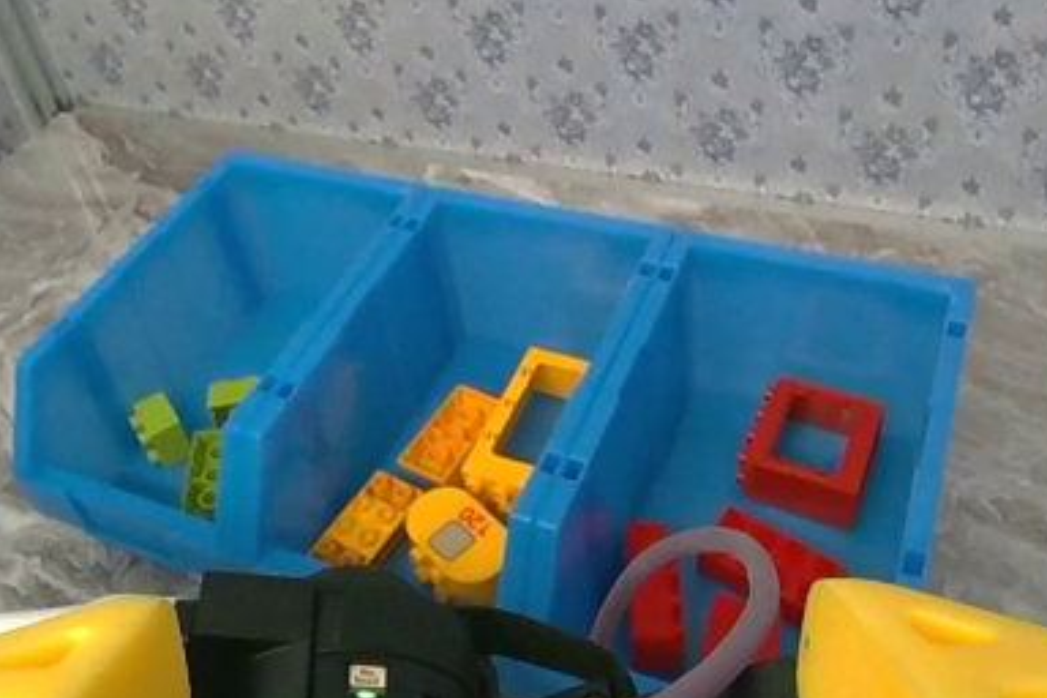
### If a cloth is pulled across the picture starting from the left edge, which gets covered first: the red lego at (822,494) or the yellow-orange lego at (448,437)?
the yellow-orange lego

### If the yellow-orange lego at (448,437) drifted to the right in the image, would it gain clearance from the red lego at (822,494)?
no

